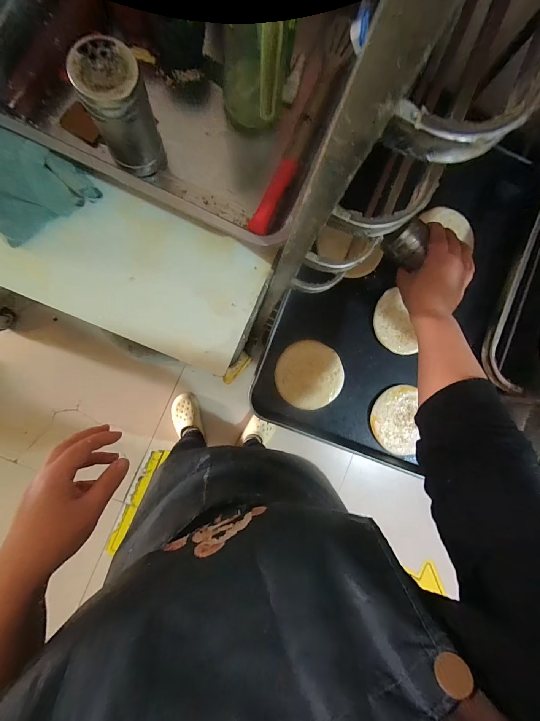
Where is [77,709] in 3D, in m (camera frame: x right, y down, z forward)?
(-0.098, 0.176, 0.151)

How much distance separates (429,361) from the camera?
0.39m

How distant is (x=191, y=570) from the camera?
0.714ft

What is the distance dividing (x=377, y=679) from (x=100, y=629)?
167 millimetres

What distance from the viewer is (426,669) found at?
144 mm

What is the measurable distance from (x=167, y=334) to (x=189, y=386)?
2.734 feet

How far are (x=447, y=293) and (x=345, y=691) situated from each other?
0.41 metres

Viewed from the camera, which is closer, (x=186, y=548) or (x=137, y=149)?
(x=186, y=548)

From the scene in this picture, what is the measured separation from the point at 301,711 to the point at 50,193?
1.629 feet

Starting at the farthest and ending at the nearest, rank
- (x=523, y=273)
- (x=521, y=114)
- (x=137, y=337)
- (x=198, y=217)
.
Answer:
(x=523, y=273) → (x=137, y=337) → (x=198, y=217) → (x=521, y=114)

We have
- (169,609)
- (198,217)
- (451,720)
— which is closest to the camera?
(451,720)

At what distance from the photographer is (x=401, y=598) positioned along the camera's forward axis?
0.17 meters

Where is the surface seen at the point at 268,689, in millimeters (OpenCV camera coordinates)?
(-1, 165, 150)

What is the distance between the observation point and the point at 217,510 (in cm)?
30.1

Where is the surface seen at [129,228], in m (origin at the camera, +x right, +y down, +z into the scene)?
(-0.179, -0.168, 0.380)

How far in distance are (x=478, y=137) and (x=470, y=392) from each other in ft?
0.85

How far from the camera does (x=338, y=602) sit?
0.18 m

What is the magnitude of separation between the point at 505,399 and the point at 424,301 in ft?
0.92

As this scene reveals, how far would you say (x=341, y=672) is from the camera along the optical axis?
15.0 cm

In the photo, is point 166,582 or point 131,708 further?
point 166,582

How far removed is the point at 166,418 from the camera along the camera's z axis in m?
1.24

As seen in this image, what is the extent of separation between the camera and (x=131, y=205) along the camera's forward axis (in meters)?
0.38
